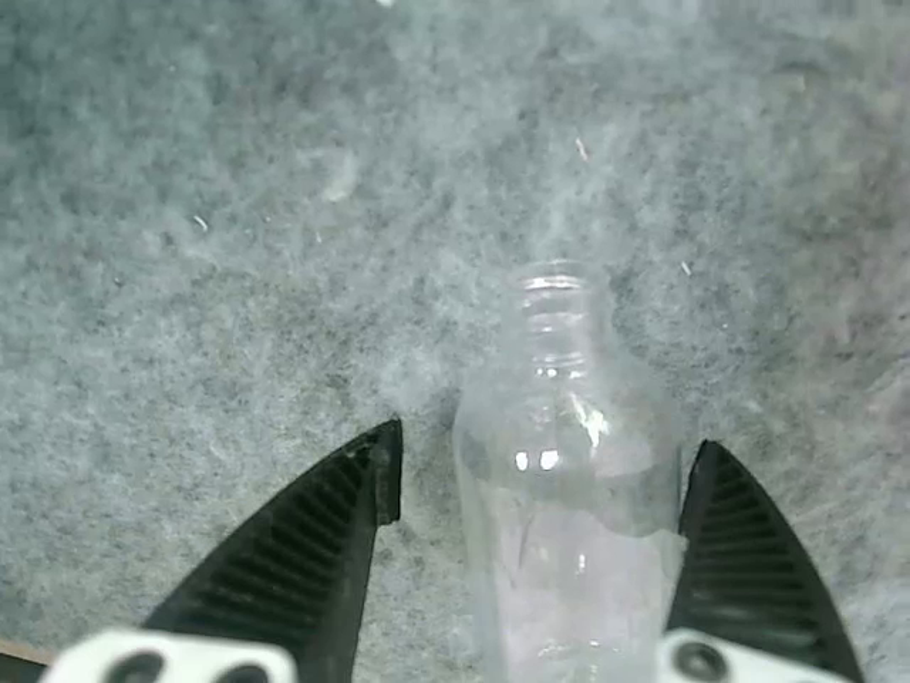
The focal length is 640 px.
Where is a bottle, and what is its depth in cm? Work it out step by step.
Pixel: (566, 441)
Opposite edges: (457, 475), (678, 468)
Size in the image = √((678 − 457)² + (475 − 468)²) = 221 px
Actual size ≈ 4.8 cm
Depth = focal length × actual size / size in the image = 640 × 4.8 / 221 = 13.9 cm
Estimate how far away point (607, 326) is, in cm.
13.5
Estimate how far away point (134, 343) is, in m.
0.135
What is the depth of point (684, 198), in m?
0.127
